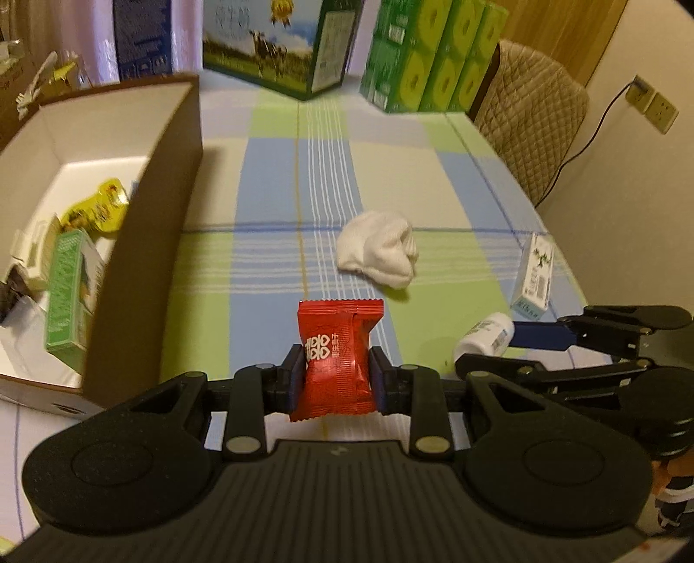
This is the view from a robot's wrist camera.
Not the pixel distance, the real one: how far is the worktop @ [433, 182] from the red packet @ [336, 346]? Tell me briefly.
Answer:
Straight-line distance, the worktop @ [433, 182] to the red packet @ [336, 346]: 362 mm.
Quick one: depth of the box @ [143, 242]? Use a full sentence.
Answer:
The estimated depth of the box @ [143, 242] from the camera is 202 mm.
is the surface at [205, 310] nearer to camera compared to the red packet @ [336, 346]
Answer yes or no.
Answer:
No.
